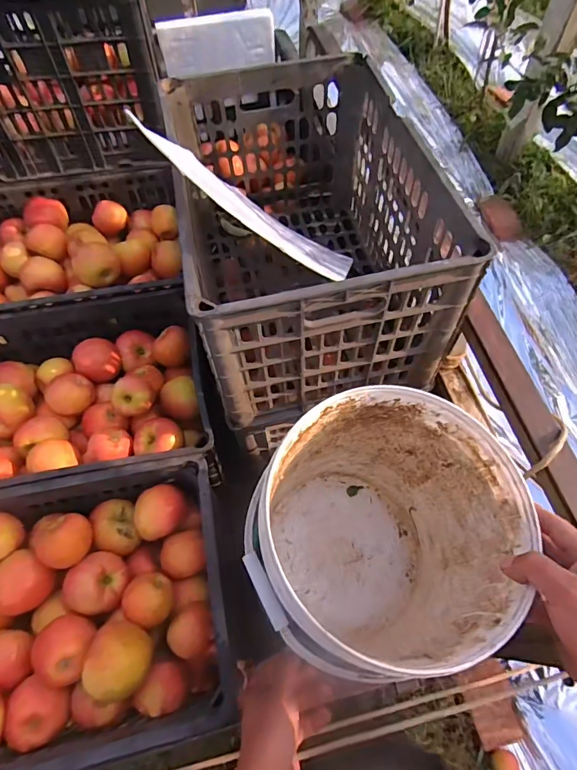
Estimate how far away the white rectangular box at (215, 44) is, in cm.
110.1
